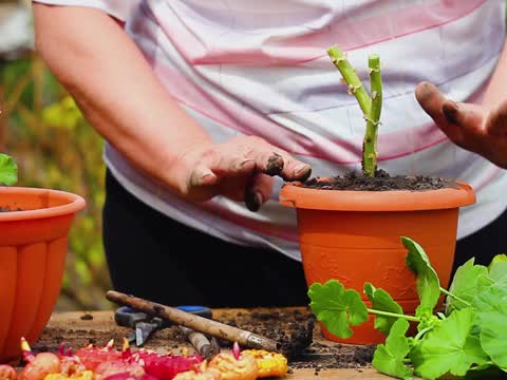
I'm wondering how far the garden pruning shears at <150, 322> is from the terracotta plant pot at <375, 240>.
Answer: 0.24 m.
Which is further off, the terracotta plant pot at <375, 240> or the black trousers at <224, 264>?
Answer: The black trousers.
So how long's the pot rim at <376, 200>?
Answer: 0.18 m.
